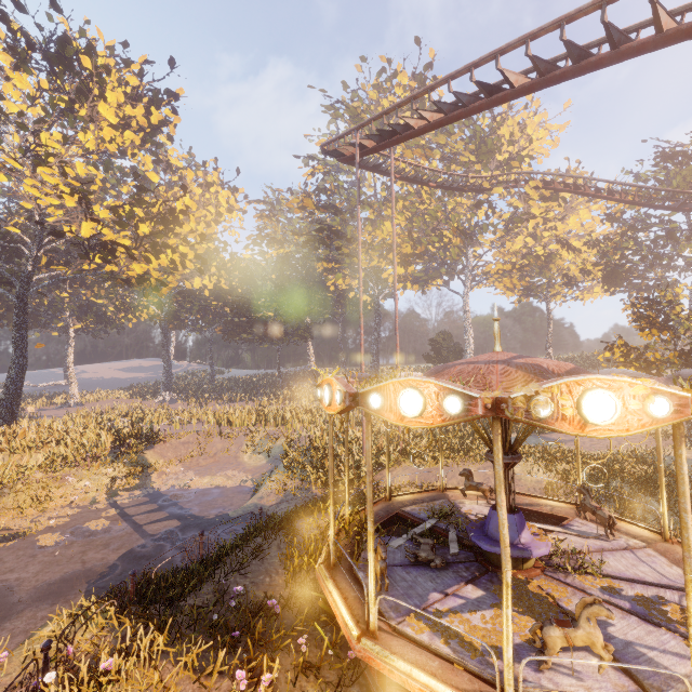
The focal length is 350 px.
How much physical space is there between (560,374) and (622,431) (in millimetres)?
2461

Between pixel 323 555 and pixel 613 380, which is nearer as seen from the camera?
pixel 613 380

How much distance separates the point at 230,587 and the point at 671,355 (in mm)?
19114

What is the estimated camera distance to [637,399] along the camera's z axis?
3.67 metres

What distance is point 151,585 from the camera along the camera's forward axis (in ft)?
24.7

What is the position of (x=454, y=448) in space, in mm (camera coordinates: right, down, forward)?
(5113, 4808, 16281)

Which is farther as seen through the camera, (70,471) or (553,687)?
(70,471)

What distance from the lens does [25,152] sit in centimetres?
1956

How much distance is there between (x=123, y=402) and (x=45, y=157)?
32299mm

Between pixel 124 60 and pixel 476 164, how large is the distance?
3304 centimetres

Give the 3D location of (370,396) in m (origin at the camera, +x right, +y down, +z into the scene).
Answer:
(0.35, 0.72, 4.95)

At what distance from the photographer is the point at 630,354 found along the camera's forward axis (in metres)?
18.9

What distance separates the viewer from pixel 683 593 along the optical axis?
6.09m

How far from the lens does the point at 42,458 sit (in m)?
16.4

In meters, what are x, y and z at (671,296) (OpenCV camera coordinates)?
(15.47, -2.33, 16.42)

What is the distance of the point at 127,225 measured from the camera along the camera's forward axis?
24641 millimetres

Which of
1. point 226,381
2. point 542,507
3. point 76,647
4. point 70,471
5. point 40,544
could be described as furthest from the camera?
point 226,381

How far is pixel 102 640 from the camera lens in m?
6.26

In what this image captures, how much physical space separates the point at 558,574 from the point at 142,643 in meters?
7.79

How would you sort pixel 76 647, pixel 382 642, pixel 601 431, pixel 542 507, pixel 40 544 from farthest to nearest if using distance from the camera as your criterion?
pixel 40 544
pixel 542 507
pixel 76 647
pixel 382 642
pixel 601 431

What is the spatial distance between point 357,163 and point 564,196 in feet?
105

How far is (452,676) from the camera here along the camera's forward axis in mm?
4441

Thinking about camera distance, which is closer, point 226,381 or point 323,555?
point 323,555
